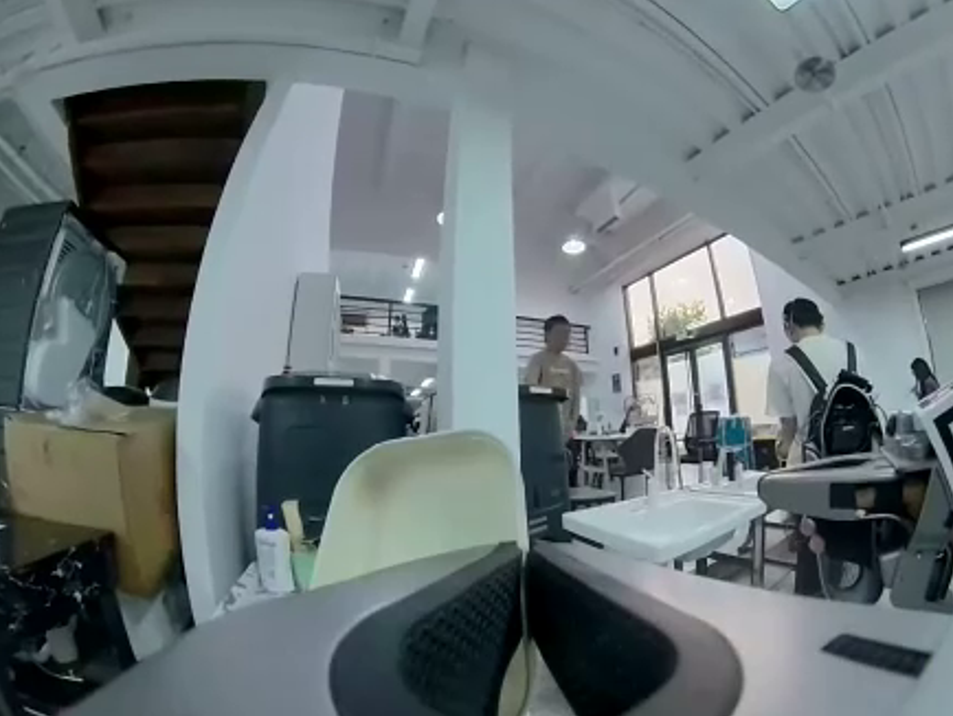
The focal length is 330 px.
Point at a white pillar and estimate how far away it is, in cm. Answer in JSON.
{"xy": [479, 247], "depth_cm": 106.7}
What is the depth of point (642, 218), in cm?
579.8
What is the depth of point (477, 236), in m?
1.070
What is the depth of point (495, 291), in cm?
106.7
